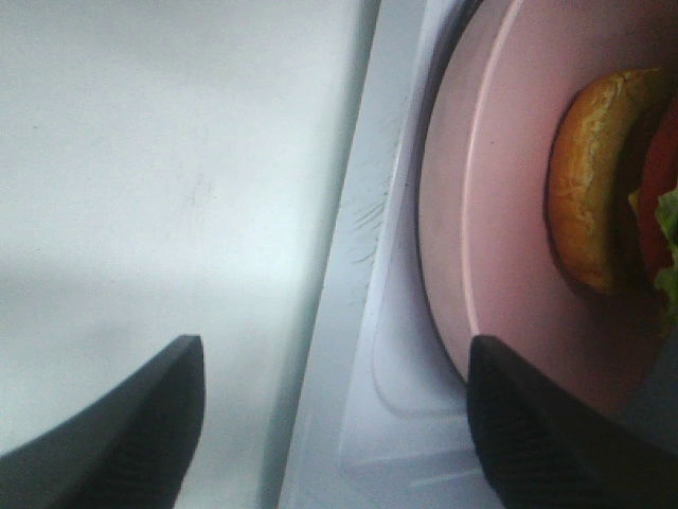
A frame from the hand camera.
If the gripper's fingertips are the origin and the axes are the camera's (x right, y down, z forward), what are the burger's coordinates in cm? (12.0, -6.2, 11.5)
